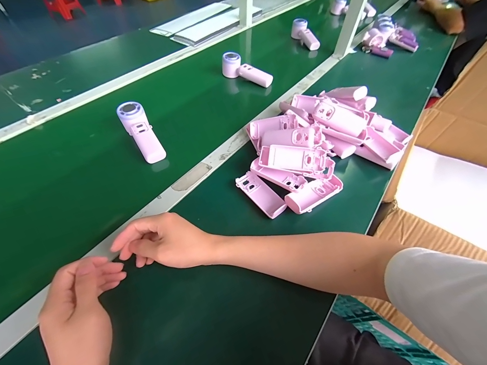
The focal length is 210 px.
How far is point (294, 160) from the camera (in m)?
0.404
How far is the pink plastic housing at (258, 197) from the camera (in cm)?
40.7
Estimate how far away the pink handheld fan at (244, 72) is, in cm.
65.1
